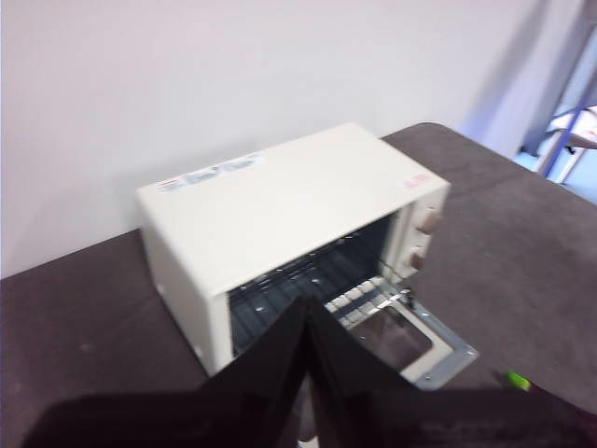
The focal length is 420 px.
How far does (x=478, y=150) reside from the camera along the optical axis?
1.045 m

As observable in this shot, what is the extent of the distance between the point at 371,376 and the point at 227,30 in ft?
2.221

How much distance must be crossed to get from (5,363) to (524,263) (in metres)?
0.821

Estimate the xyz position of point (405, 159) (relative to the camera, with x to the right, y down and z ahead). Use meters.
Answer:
(0.144, -0.094, 0.612)

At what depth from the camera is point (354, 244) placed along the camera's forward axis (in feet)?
2.253

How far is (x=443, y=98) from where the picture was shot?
114.9 centimetres

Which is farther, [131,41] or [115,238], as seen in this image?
[115,238]

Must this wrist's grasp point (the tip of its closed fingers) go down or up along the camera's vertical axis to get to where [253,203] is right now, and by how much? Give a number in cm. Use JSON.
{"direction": "up", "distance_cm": 5.6}

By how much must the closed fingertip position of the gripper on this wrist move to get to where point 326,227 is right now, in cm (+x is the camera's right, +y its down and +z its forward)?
(2.4, -2.6, 36.7)

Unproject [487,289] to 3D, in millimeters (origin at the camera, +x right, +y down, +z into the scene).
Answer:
(302, 109, 707)

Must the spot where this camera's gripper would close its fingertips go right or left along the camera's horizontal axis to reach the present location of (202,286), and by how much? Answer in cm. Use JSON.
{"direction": "left", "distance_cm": 10.2}

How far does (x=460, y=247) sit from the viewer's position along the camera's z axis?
0.780 metres

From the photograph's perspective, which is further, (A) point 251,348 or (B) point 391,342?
(B) point 391,342

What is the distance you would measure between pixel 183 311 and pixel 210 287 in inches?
5.57

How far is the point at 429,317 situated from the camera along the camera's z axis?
0.601 meters

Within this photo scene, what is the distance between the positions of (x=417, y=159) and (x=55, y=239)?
76.1 cm

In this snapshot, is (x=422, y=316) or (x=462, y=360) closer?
(x=462, y=360)

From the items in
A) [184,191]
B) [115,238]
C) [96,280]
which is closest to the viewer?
[184,191]

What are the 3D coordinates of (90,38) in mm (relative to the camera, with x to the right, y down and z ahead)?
(-278, -240, 549)

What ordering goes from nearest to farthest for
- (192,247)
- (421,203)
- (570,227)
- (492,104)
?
(192,247)
(421,203)
(570,227)
(492,104)

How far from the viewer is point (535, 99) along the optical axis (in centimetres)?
153.9

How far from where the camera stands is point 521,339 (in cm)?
63.5

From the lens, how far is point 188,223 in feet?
1.580

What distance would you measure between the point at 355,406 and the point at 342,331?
0.138 feet

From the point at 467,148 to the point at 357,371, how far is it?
3.491 feet

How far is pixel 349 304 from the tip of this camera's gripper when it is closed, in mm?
500

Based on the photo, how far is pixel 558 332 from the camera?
0.647 metres
